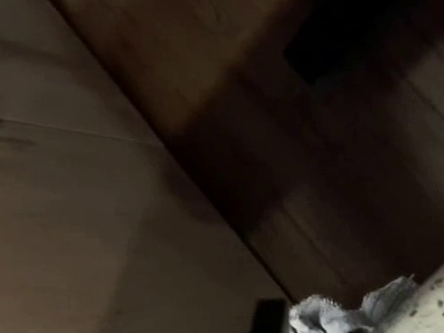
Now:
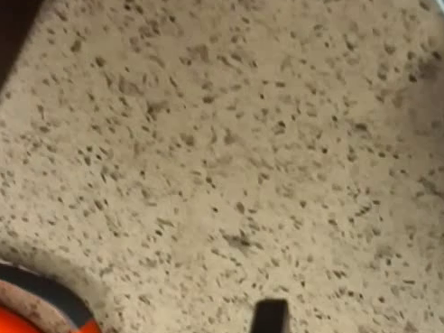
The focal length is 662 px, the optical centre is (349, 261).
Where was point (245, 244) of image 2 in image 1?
out of view
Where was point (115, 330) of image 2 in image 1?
out of view
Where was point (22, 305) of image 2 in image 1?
out of view
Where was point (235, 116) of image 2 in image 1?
out of view
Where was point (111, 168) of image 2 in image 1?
out of view
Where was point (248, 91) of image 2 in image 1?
out of view
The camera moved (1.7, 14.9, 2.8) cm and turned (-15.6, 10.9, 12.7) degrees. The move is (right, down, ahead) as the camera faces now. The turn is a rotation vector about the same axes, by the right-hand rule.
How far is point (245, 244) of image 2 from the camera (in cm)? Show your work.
Match in image 1: out of view, so can't triangulate
Estimated depth ≈ 28.8 cm
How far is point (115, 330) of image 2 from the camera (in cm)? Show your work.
Match in image 1: out of view, so can't triangulate
Estimated depth ≈ 31.5 cm
